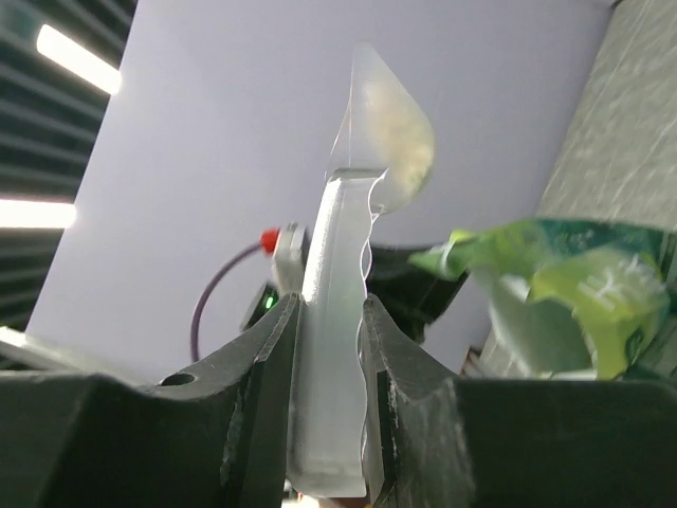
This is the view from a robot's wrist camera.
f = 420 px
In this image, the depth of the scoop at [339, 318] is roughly 5.1 in.
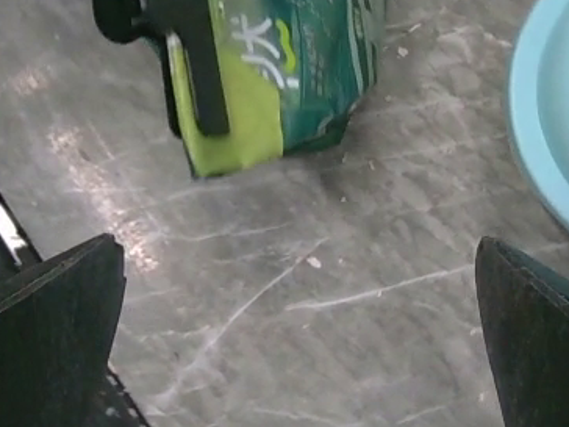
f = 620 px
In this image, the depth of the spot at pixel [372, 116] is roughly 14.9 in.
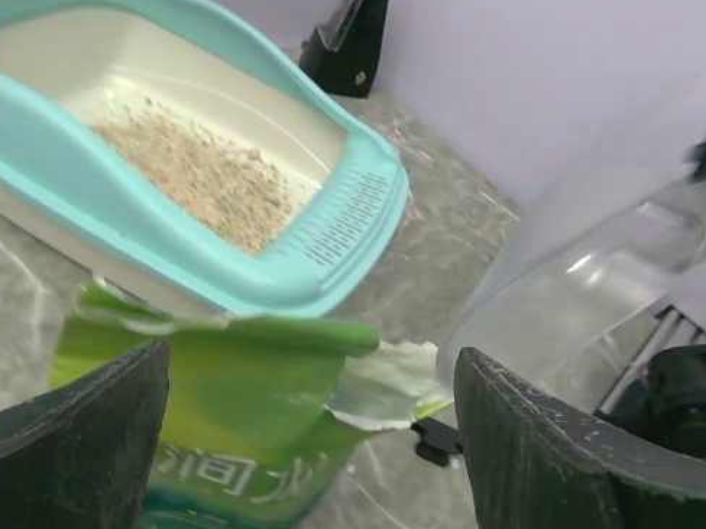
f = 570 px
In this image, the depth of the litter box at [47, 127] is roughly 17.3 in.
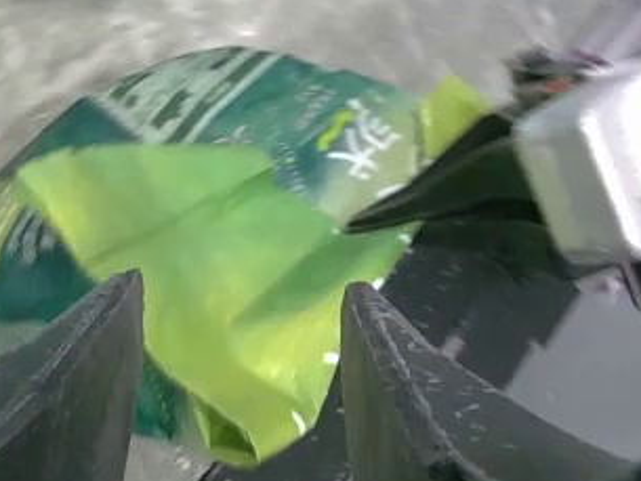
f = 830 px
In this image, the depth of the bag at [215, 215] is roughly 12.0 in.
